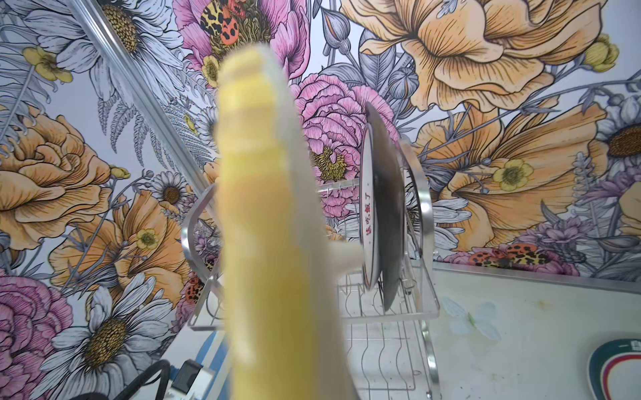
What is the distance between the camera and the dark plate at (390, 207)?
Its depth is about 0.195 m.
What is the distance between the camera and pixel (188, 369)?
Its depth is about 0.147 m.
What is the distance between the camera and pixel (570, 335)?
Its depth is about 0.435 m.
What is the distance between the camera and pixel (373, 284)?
Its depth is about 0.254 m.
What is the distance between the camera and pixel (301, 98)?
Its depth is about 0.498 m.
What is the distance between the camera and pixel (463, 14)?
Its depth is about 0.332 m.
